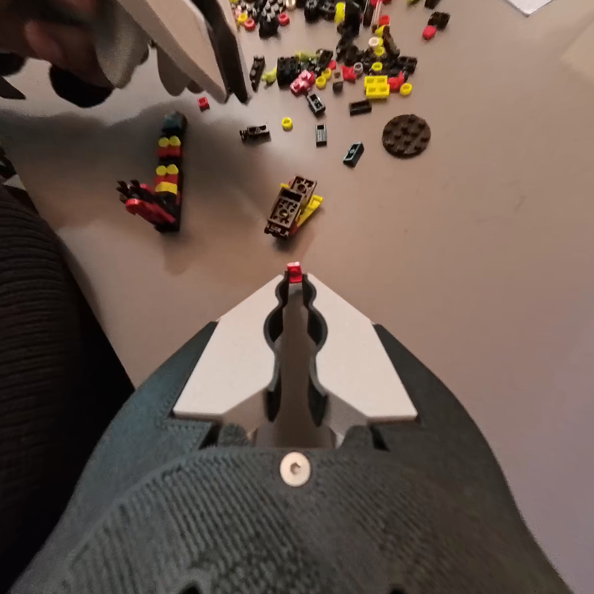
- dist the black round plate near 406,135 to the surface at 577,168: 11 cm.
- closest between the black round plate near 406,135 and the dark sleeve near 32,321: The dark sleeve.
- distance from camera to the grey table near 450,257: 16 cm.
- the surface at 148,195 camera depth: 15 cm.
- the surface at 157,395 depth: 7 cm.
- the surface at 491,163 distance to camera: 16 cm.
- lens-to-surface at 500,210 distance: 16 cm.
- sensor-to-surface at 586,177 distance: 16 cm.
